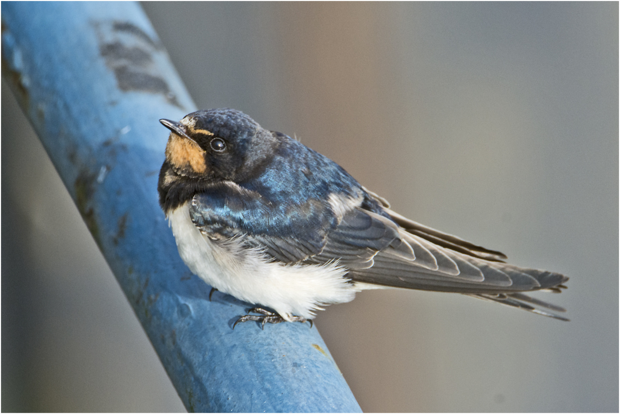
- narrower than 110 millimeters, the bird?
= Yes.
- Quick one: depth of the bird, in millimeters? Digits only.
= 313
